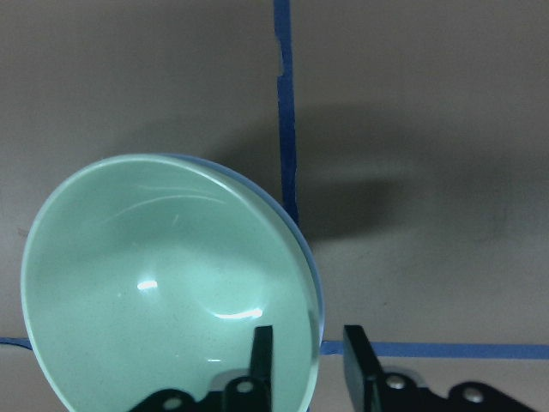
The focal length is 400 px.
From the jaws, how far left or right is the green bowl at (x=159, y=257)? My estimate is 8.6cm to the left.
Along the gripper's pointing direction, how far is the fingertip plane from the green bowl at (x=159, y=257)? Around 8.8cm to go.
